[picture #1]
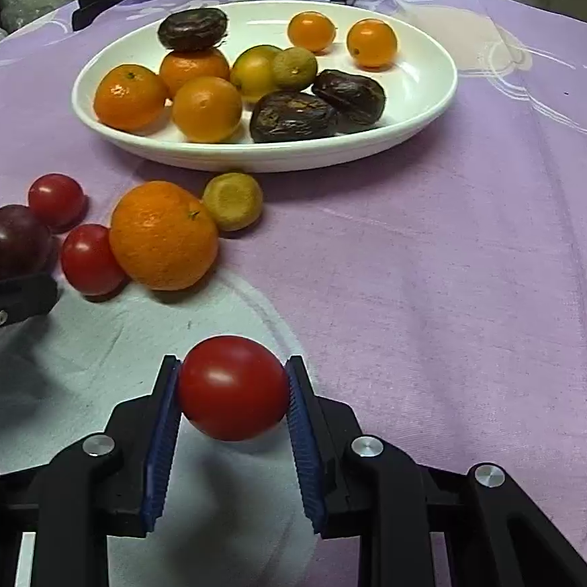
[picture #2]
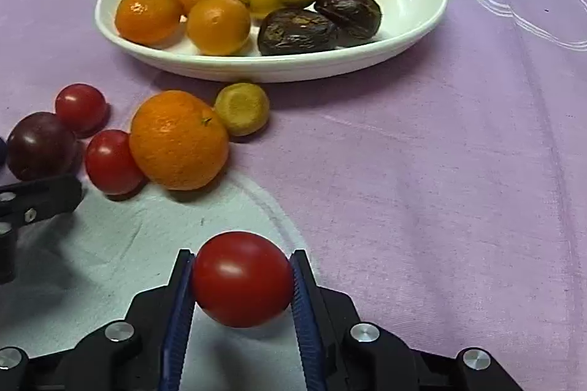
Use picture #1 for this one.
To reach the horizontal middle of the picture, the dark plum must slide right.
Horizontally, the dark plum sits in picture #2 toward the left.
